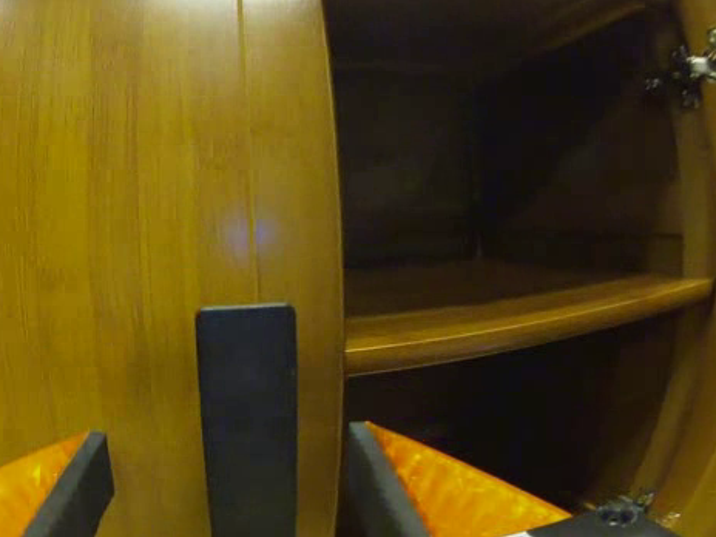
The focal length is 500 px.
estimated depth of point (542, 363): 46.3 centimetres
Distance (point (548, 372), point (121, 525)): 39.7 centimetres
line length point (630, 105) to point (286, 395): 32.7 centimetres
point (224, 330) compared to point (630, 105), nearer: Point (224, 330)
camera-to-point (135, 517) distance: 17.4 centimetres
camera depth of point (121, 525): 17.3 centimetres
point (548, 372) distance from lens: 45.1 centimetres
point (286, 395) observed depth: 15.6 centimetres
